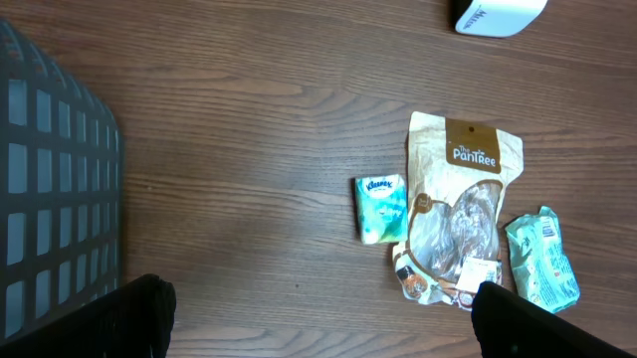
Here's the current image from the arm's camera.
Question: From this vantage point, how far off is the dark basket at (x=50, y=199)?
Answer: Approximately 201 mm.

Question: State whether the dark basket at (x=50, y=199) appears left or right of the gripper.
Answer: Left.

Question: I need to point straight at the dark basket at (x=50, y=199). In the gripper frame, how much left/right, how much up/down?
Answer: Left: 170 mm, then down: 27 mm.

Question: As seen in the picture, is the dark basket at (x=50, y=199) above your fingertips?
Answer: Yes.

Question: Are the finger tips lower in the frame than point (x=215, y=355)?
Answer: No.

